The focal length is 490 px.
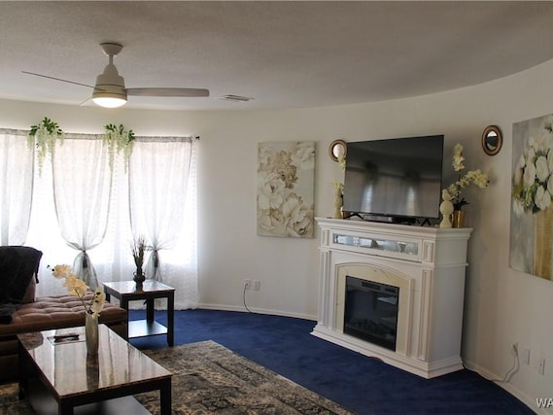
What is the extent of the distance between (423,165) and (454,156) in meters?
0.27

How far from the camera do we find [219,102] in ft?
17.5

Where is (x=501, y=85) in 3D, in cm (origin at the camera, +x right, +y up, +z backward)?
(178, 96, -386)

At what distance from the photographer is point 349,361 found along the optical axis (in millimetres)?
4281

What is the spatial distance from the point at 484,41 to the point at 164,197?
13.4ft

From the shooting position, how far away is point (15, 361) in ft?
12.1

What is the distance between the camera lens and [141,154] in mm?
5945

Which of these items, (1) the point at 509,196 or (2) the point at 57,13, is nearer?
(2) the point at 57,13

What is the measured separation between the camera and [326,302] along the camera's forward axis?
4.97m

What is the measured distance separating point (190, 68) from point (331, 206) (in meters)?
2.36

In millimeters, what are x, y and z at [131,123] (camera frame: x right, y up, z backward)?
(-1749, 1010, -5958)

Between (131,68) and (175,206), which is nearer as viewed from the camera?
(131,68)

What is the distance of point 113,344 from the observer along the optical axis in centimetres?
323

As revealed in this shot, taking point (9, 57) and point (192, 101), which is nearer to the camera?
point (9, 57)

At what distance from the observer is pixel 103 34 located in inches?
120

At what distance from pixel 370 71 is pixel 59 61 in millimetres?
2367

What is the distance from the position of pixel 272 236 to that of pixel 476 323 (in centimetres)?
253

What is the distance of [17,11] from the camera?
2.67m

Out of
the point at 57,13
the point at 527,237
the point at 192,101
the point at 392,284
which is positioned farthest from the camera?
the point at 192,101

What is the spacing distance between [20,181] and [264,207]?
2.72 m

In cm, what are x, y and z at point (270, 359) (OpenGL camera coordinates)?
(-5, -132, -430)

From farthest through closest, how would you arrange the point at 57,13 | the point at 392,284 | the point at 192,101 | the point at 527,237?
the point at 192,101
the point at 392,284
the point at 527,237
the point at 57,13

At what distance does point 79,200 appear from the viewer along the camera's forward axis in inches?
225
